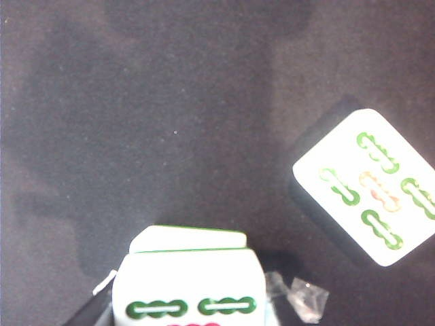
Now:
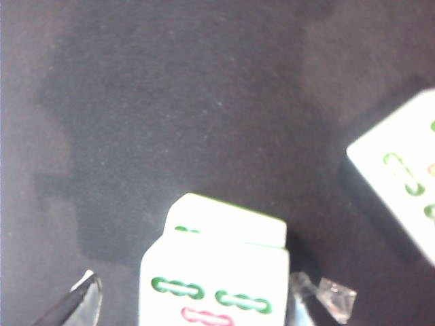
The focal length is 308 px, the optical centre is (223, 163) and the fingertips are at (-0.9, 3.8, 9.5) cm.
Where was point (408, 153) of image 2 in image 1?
[340, 167]
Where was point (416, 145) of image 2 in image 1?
[347, 159]
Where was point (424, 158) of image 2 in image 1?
[355, 171]
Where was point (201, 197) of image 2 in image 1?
[165, 227]
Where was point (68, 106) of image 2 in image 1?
[32, 143]
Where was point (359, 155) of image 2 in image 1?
[302, 171]
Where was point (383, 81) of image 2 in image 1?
[319, 103]
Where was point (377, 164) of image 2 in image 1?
[316, 179]
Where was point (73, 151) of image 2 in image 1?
[38, 186]
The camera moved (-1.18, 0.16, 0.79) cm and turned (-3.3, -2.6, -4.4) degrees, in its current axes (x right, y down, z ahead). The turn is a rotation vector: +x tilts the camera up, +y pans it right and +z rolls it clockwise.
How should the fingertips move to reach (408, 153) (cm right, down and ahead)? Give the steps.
In image 1: (340, 167)
Lens distortion: small
Without the rotation = (340, 167) rotated by (3.3, 2.6, 4.4) degrees = (356, 159)
Disparity in x = 356 − 408 = -52 px
Pixels from centre = 356 − 223 = 133 px
Depth = (focal length × move right − pixels from centre × move ahead) / disparity = (308 × (-1.18) − 133 × 0.79) / (-52) = (-363.44 − 105.07) / (-52) = -468.51 / (-52) = 9.0 cm
Right of the camera = (x − centre x) × depth / focal length = (408 − 223) × 9.0 / 308 = 5.4 cm
Down from the camera = (y − centre y) × depth / focal length = (153 − 163) × 9.0 / 308 = -0.3 cm
Offset = (right, down, depth) − fingertips = (5.4, -0.3, 9.0) − (-0.9, 3.8, 9.5) = (6.3, -4.1, -0.5) cm
Would closing now pinch that exact spot? no
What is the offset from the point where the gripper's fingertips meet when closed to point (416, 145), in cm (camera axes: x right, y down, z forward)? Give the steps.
In image 1: (347, 159)
Lens distortion: small
Without the rotation = (347, 159) rotated by (3.3, 2.6, 4.4) degrees = (364, 151)
Disparity in x = 364 − 416 = -52 px
Pixels from centre = 364 − 223 = 141 px
Depth = (focal length × move right − pixels from centre × move ahead) / disparity = (308 × (-1.18) − 141 × 0.79) / (-52) = (-363.44 − 111.39) / (-52) = -474.83 / (-52) = 9.1 cm
Right of the camera = (x − centre x) × depth / focal length = (416 − 223) × 9.1 / 308 = 5.7 cm
Down from the camera = (y − centre y) × depth / focal length = (145 − 163) × 9.1 / 308 = -0.5 cm
Offset = (right, down, depth) − fingertips = (5.7, -0.5, 9.1) − (-0.9, 3.8, 9.5) = (6.6, -4.3, -0.4) cm
Would closing now pinch that exact spot? no
